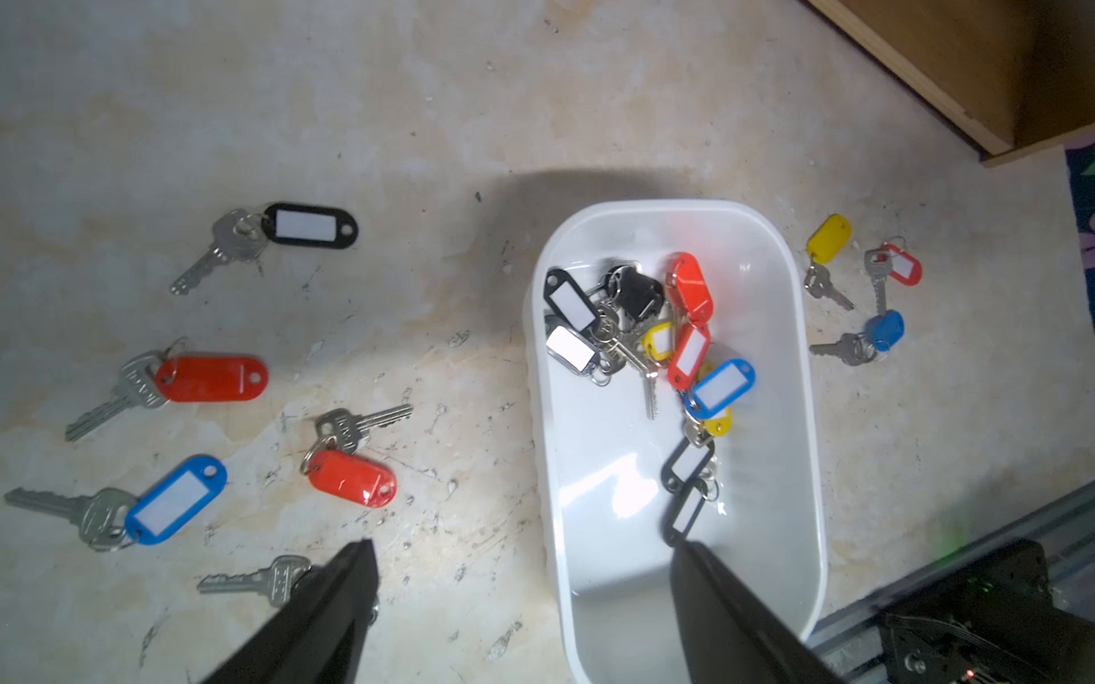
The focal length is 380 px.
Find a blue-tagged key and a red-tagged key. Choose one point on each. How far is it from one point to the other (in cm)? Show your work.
Blue-tagged key: at (195, 483), depth ≈ 19.7 cm
Red-tagged key: at (191, 378), depth ≈ 19.7 cm
Offset across the image ≈ 5.1 cm
Depth offset = 19.7 - 19.7 = 0.0 cm
Distance = √(offset across the image² + depth offset²) = √(5.1² + 0.0²) = 5.1 cm
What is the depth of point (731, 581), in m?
0.078
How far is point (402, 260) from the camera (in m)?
0.229
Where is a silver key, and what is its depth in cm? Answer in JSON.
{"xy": [134, 390], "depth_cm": 19.3}
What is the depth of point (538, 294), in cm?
17.5
